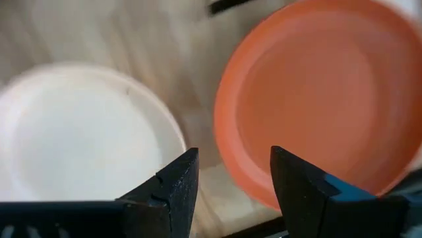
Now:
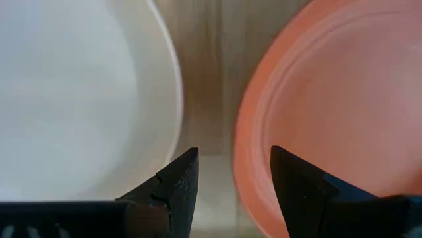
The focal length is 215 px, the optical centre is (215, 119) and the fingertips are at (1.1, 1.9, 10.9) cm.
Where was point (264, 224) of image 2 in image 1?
[261, 197]
